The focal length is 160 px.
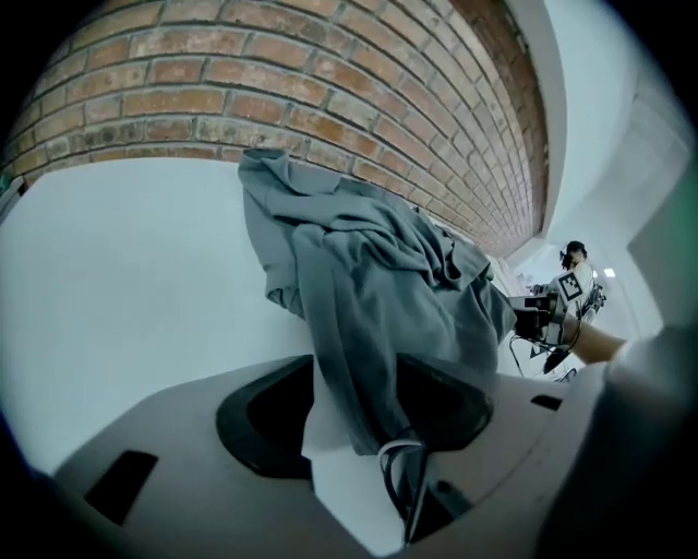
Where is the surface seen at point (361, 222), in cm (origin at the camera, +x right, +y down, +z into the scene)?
(0.8, -5.3, 15.1)

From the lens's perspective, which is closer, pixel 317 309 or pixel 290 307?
pixel 317 309

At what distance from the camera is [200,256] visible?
12.4cm

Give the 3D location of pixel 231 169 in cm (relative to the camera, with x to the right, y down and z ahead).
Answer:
(-20.8, -18.6, 21.5)

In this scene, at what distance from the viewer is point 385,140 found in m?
0.341

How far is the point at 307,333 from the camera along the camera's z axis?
139 mm

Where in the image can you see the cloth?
[371, 318]

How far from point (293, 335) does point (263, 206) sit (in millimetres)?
156

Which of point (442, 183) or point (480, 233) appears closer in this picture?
point (442, 183)

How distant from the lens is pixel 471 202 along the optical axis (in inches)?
25.53

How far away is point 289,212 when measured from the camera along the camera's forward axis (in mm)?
172

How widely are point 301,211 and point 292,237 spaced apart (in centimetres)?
4.1

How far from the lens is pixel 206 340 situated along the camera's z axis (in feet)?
0.312

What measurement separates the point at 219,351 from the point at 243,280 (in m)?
0.065

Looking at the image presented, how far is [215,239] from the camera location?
0.140 m

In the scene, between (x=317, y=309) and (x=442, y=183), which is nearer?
(x=317, y=309)

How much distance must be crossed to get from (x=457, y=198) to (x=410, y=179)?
296 mm

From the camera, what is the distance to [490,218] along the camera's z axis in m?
0.829
